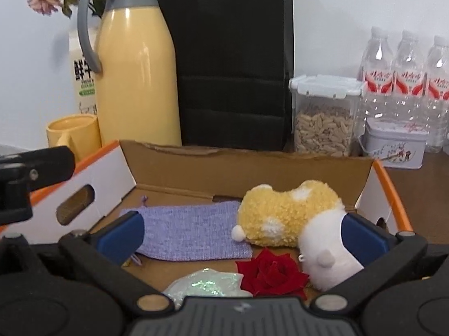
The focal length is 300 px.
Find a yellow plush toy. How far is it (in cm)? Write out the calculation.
Location: (271, 219)
Edge pixels: (284, 192), (289, 246)
Apparent size = √((289 - 284)² + (246 - 192)²) = 54 px
Physical size ≈ 5.3 cm
Depth = focal length · physical size / apparent size = 300 · 5.3 / 54 = 29.4 cm
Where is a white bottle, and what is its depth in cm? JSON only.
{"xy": [441, 70], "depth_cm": 46.4}
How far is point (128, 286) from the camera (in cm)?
6.1
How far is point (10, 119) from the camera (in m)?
0.928
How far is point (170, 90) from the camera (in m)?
0.466
